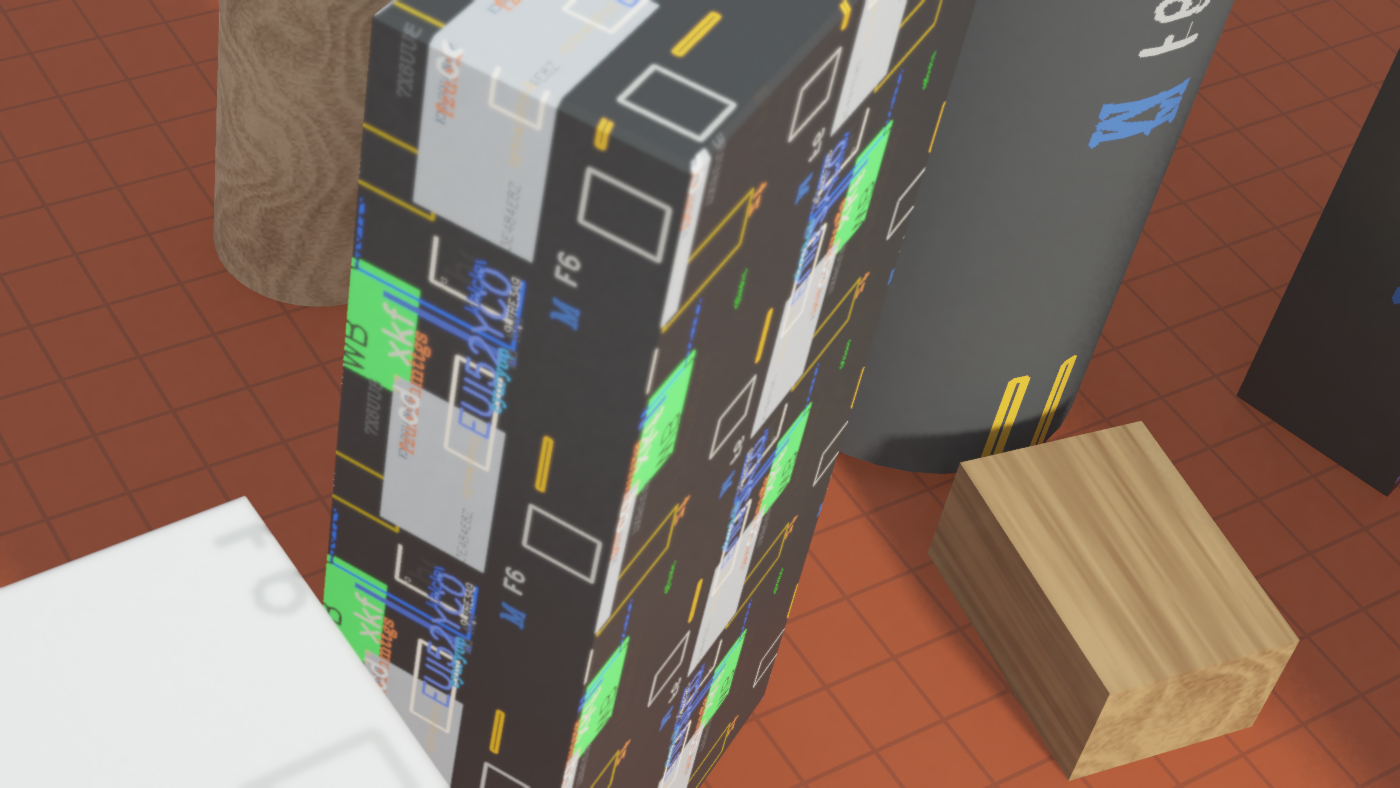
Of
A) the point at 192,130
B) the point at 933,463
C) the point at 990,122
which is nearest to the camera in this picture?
the point at 990,122

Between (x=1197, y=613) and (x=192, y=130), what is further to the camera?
(x=192, y=130)

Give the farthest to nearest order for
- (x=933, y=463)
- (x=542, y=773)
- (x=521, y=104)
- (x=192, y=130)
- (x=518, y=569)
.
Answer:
(x=192, y=130) → (x=933, y=463) → (x=542, y=773) → (x=518, y=569) → (x=521, y=104)

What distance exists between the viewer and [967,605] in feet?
1.432

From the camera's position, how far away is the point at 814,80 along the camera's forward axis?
25.6cm

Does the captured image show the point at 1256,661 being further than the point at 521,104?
Yes

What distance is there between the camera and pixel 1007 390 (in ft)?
1.443

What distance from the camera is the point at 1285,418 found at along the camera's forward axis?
485 mm

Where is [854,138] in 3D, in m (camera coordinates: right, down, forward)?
(0.018, -0.031, 0.285)

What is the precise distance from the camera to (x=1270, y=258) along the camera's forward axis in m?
0.524

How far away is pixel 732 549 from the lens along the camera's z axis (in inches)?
13.10

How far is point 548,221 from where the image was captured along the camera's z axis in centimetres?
24.6

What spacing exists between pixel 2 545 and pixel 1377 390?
0.855ft

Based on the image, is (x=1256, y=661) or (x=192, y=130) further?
(x=192, y=130)

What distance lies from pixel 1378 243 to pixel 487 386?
239mm

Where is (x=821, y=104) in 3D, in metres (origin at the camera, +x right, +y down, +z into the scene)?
(0.013, -0.032, 0.263)

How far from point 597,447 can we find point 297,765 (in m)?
0.121

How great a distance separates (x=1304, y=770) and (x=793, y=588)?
105 mm

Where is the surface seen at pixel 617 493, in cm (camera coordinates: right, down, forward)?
(-0.9, 1.1, 26.6)

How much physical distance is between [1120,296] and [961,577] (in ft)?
0.323

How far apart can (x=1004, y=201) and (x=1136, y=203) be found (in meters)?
0.029

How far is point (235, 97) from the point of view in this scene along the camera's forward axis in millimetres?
436

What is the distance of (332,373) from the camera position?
454 millimetres
